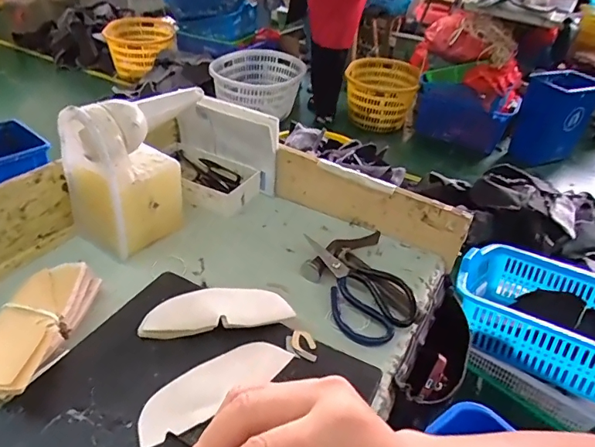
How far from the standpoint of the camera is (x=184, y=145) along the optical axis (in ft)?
2.783

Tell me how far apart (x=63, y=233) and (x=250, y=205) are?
0.287 meters

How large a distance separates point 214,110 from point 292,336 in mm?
409

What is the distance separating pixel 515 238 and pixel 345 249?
1460mm

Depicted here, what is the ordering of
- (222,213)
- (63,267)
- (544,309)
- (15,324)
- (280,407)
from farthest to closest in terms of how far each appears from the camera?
(544,309), (222,213), (63,267), (15,324), (280,407)

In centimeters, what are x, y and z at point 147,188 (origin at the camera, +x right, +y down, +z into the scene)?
(-20.5, -4.8, 62.1)

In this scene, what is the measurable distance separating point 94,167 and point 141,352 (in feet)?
0.875

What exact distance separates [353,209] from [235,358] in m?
0.346

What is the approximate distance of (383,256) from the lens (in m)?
0.685

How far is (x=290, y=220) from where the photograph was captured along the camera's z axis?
29.63 inches

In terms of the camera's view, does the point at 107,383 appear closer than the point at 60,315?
Yes

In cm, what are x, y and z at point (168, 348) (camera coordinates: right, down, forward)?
(-13.8, 13.4, 48.9)

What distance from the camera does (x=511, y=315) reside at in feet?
3.775

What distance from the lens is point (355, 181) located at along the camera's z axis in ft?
2.312

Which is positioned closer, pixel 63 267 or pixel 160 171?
pixel 63 267

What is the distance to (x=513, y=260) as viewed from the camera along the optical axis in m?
1.441

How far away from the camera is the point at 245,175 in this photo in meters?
0.808

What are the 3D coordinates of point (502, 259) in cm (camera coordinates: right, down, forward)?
(64.9, 11.4, 144.2)

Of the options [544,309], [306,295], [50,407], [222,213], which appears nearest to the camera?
[50,407]

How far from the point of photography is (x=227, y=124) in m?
0.759

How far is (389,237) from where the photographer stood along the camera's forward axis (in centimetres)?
71.8

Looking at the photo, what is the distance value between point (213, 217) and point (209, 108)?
181 millimetres

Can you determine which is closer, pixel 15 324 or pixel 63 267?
pixel 15 324
